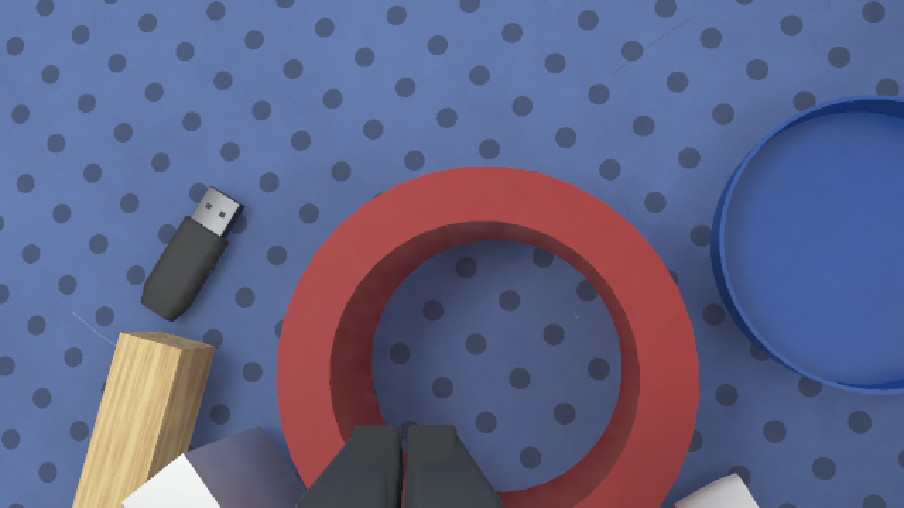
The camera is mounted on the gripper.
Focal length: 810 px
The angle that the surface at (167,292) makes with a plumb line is 89°.
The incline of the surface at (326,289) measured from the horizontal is 0°.
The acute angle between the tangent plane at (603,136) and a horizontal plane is 0°.
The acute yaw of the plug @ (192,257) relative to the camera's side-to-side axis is 58°.
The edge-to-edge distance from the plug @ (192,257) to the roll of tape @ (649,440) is 0.040 metres.
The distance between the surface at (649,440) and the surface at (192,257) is 0.147 metres.
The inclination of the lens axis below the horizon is 82°.
